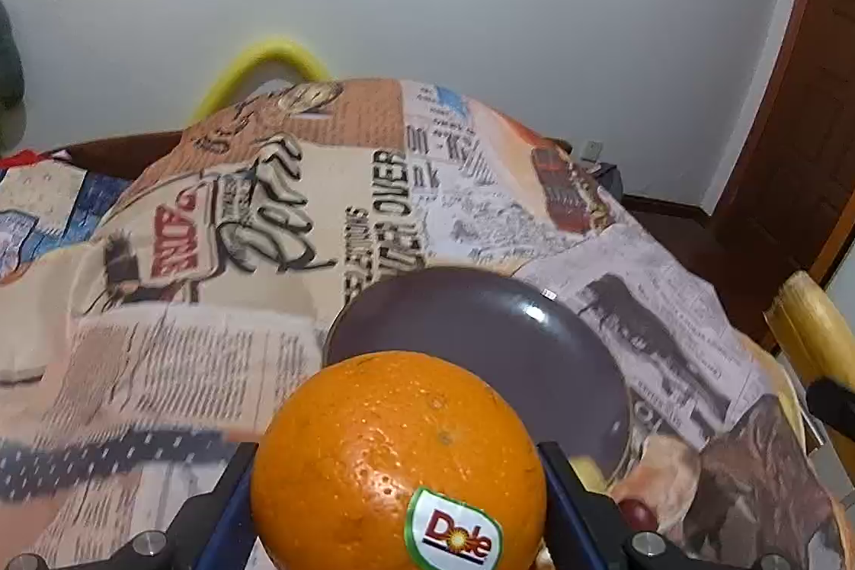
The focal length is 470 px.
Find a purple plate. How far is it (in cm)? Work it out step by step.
Position in the image: (553, 342)
Endpoints: (357, 296), (629, 403)
Size in pixels = √((629 - 357)² + (403 - 296)²) = 292 px
Physical size ≈ 19.1 cm
Depth = focal length × physical size / size in pixels = 470 × 19.1 / 292 = 30.7 cm
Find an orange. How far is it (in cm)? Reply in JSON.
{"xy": [397, 494], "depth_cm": 7.5}
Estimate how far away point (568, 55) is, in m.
1.41
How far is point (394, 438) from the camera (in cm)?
8.2
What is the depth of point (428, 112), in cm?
63.1
